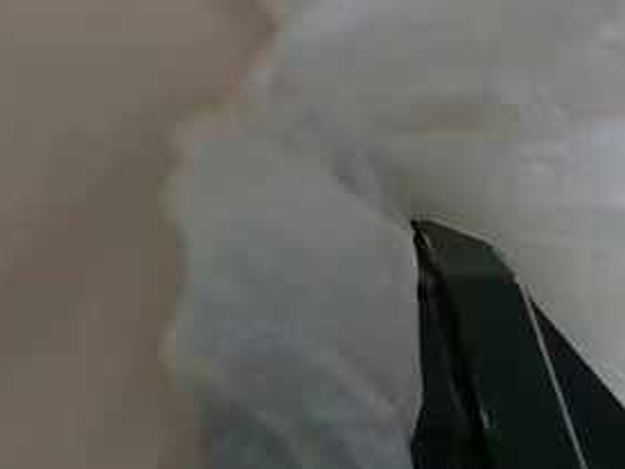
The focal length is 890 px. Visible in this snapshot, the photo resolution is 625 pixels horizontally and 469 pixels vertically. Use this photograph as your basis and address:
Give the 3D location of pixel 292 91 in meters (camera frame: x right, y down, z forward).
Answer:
(-0.002, -0.015, 0.092)

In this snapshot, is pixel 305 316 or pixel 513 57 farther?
pixel 513 57

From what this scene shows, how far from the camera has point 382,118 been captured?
0.297 feet

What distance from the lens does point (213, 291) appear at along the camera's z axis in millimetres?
68

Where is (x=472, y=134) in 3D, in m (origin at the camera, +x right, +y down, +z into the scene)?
(0.017, -0.010, 0.092)

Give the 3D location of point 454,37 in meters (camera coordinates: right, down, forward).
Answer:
(0.015, -0.021, 0.093)

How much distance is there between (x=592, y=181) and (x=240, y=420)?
0.169 ft

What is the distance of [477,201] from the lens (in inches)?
3.64

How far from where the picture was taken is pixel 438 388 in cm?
6.8

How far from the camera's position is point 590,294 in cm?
9.9

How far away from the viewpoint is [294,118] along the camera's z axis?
0.09m

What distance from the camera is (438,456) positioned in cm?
6.6

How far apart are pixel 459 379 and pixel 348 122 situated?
32mm

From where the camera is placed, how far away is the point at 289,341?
0.07 meters

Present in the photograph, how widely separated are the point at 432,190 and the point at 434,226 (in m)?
0.01

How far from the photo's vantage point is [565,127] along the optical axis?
9.4cm

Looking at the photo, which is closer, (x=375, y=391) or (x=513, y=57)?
(x=375, y=391)

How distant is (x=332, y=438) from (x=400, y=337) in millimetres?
10

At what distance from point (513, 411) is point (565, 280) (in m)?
0.04
